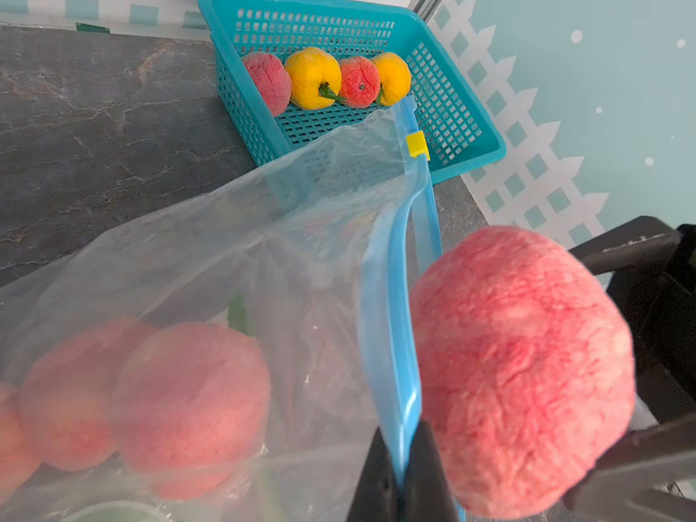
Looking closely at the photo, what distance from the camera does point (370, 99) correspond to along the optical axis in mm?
562

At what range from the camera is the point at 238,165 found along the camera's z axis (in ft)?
1.523

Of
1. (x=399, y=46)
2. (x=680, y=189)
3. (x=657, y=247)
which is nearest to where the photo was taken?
(x=657, y=247)

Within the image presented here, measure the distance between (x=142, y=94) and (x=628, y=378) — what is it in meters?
0.487

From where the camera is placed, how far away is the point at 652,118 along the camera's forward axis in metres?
0.476

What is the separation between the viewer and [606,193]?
0.544 metres

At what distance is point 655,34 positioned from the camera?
1.470 ft

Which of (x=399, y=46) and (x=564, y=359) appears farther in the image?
(x=399, y=46)

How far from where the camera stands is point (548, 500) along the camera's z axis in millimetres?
95

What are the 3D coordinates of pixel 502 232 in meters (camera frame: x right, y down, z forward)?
(0.047, -0.008, 0.119)

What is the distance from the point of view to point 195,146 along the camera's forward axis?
0.449m

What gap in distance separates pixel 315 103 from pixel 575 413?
1.606ft

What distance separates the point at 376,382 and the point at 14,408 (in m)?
0.294

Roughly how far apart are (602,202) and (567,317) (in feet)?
1.861

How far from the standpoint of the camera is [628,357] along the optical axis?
0.092 metres

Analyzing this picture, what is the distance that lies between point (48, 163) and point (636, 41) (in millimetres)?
659

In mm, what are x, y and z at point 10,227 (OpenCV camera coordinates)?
(-252, -27, 348)

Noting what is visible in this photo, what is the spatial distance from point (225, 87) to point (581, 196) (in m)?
0.507

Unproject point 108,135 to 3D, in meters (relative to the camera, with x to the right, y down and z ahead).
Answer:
(-0.222, -0.114, 0.411)

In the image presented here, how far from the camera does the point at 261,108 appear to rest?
37.4cm

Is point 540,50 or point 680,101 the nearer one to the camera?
point 680,101

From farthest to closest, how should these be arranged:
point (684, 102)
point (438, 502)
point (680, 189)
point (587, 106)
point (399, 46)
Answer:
point (399, 46), point (587, 106), point (680, 189), point (684, 102), point (438, 502)

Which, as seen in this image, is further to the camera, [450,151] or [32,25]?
[450,151]
